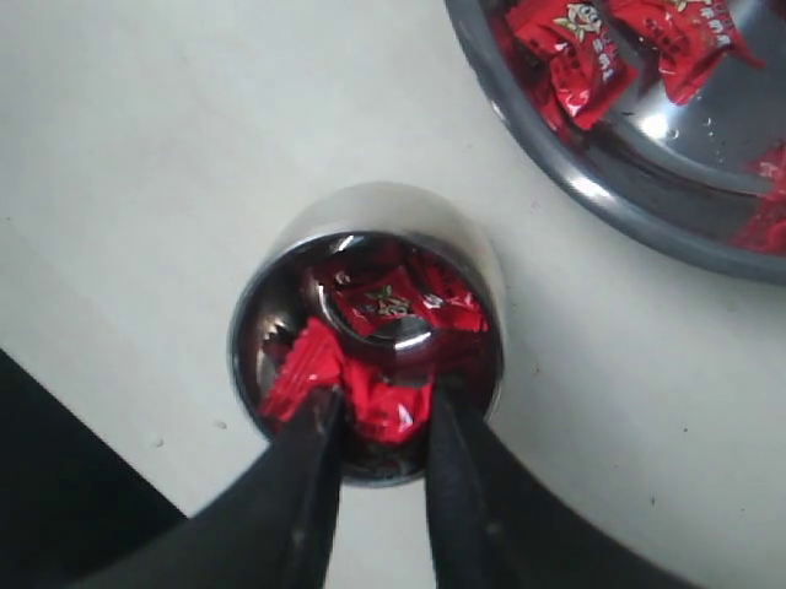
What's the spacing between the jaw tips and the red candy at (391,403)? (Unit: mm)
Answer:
8 mm.
